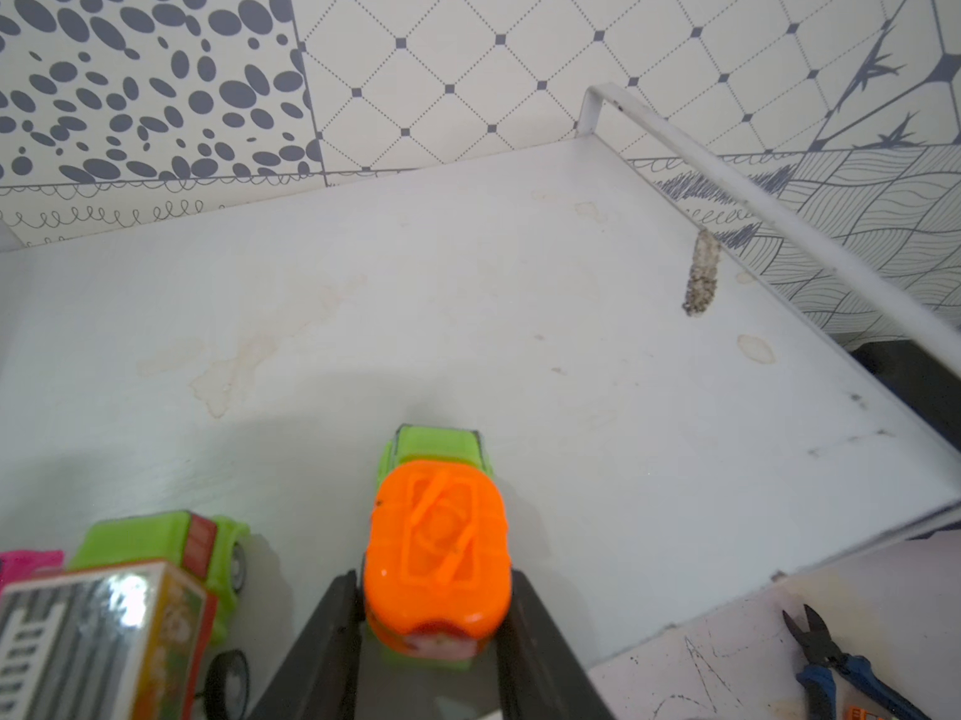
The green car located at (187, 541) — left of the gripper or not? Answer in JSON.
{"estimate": true}
